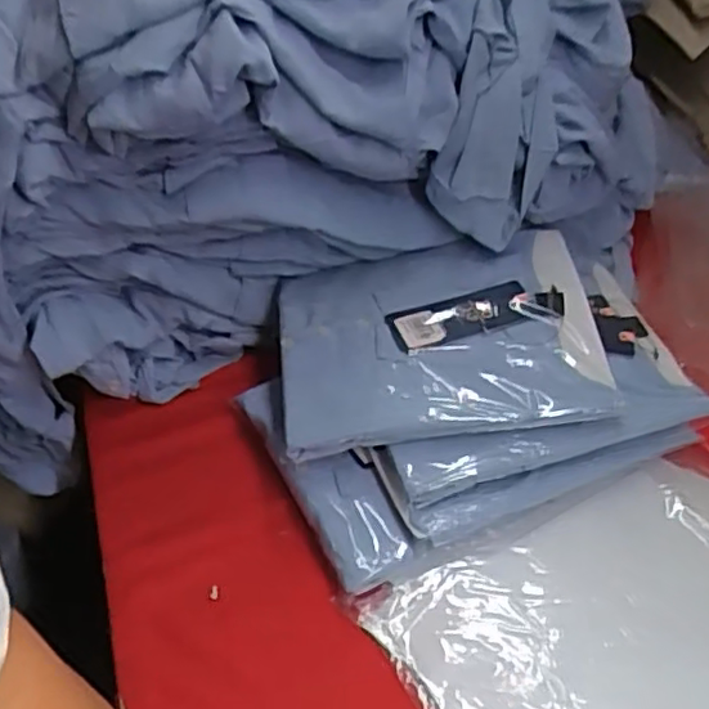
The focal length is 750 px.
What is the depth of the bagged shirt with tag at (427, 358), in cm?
62.4
